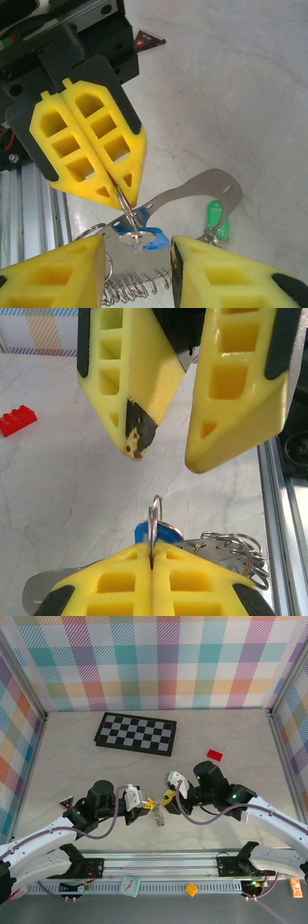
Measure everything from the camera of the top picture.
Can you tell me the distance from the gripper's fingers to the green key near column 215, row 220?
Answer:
About 211 millimetres
